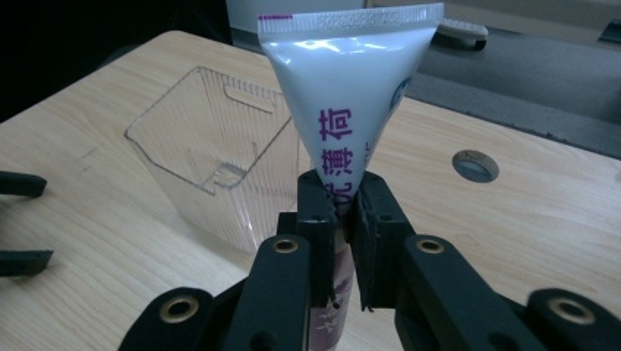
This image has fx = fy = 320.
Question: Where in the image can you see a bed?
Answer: No bed visible

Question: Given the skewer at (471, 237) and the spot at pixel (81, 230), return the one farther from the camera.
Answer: No skewer in this image

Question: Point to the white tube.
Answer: (344, 95)

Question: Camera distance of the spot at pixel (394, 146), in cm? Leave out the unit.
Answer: 37.4

